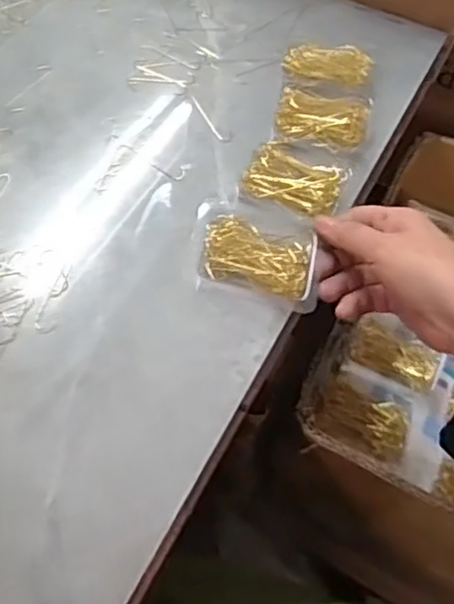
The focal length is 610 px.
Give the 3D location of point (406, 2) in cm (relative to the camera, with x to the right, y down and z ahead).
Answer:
(18.0, -30.1, 59.0)

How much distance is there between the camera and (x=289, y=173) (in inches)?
18.90

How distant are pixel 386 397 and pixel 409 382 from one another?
26 millimetres

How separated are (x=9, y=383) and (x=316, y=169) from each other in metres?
0.274

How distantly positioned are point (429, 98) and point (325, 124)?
0.267m

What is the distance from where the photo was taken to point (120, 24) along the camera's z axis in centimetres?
56.4

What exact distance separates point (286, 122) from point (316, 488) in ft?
1.092

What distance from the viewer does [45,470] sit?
394 millimetres

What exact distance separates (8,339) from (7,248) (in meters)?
0.071

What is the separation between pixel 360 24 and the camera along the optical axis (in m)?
0.569

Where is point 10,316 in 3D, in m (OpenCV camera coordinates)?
(-0.154, 0.009, 0.427)

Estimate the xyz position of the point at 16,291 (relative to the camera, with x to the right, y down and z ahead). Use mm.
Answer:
(-153, -9, 435)

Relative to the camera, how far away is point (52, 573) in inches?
14.69

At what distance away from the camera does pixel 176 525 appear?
396 mm

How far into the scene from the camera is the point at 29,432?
1.320 feet

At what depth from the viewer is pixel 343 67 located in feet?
1.726

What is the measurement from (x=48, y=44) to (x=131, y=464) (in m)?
0.393

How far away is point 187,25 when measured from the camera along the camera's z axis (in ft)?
1.878
